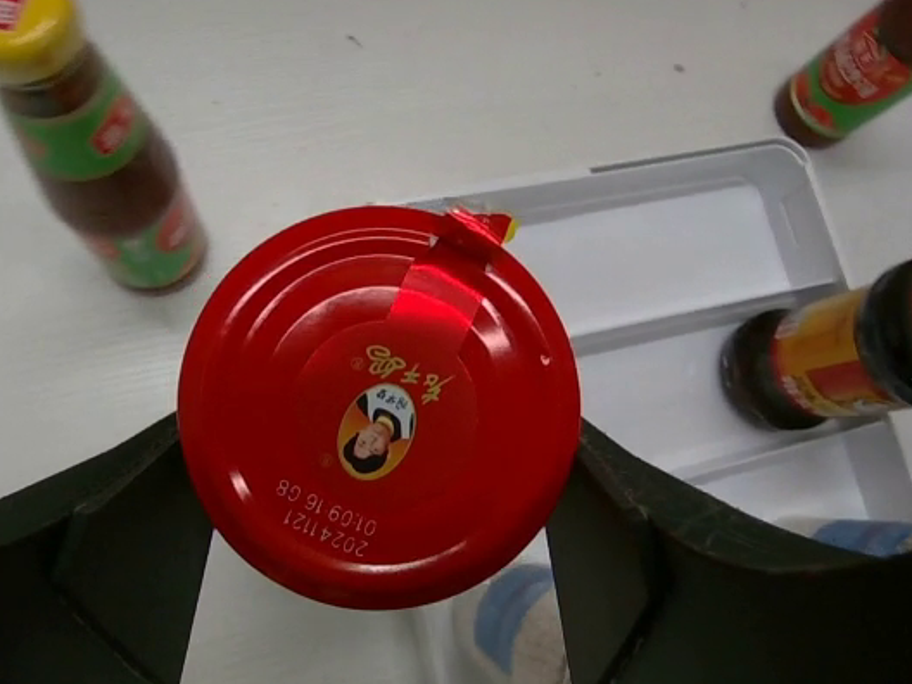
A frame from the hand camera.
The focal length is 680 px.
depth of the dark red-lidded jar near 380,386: 0.108 m.
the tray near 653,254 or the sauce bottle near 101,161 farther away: The tray.
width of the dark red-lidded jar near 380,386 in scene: 0.065 m.
